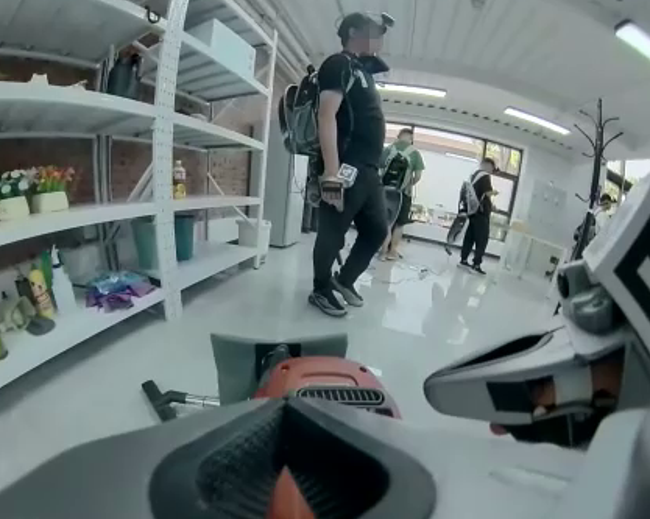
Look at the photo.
The distance between the camera and the spot at pixel column 144, row 134 comes out to 116 cm.
The spot at pixel column 498, row 295 appears at a camera distance of 236 cm.
Between the spot at pixel column 103, row 356 and the spot at pixel column 429, row 164, the lens is nearest to the spot at pixel column 103, row 356.
From the viewpoint of this photo, the spot at pixel column 401, row 271 is 258 cm away.
The spot at pixel column 247, row 125 lies at roughly 247 cm from the camera.
Measured in 3D, the distance from the spot at pixel column 247, row 125 to the spot at pixel column 429, row 164 is 401 cm.
